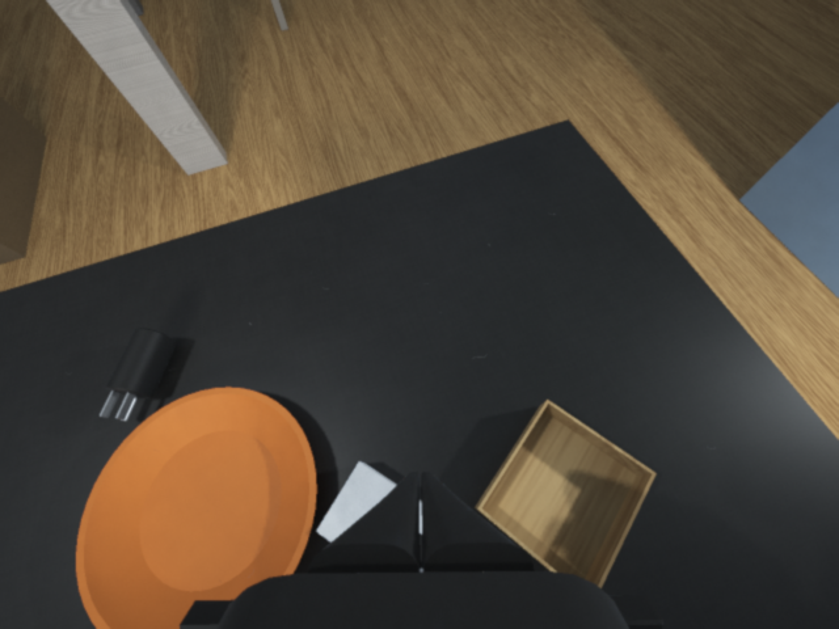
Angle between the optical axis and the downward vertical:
26°
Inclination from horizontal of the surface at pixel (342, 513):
0°
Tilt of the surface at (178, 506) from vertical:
90°
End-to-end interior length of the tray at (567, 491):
7.9 cm
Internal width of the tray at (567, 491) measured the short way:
7.1 cm
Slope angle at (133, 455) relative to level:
32°
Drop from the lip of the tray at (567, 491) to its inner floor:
2.0 cm
